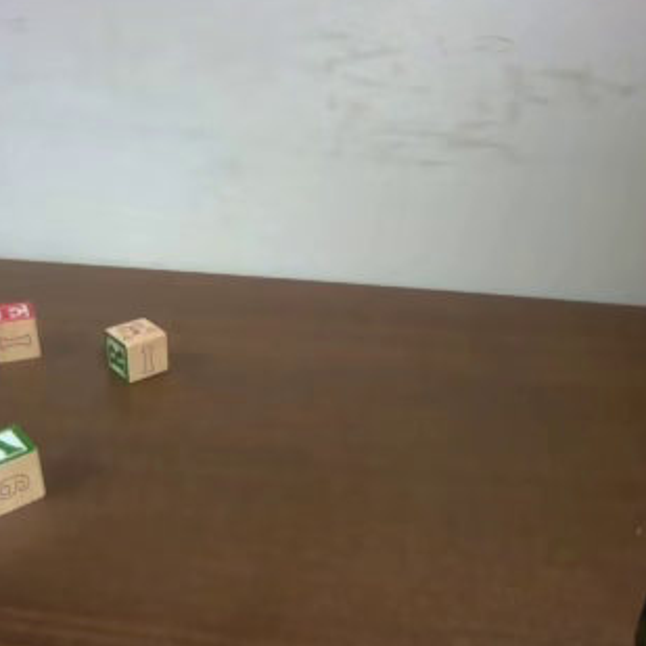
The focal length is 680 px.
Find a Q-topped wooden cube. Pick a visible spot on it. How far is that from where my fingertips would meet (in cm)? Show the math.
Where the fingertips would meet: at (306, 608), depth ≈ 9.5 cm
Q-topped wooden cube: at (134, 339), depth ≈ 44.9 cm
Ahead = object depth − fingertip depth = 44.9 − 9.5 = 35.4 cm
Right of the fingertips ≈ -11.4 cm
Down from the fingertips ≈ -4.8 cm
Total distance = √(ahead² + right² + down²) = √(35.4² + (-11.4)² + (-4.8)²) = 37.5 cm
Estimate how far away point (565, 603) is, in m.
0.314
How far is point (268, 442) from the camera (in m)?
0.409
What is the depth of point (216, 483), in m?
0.374
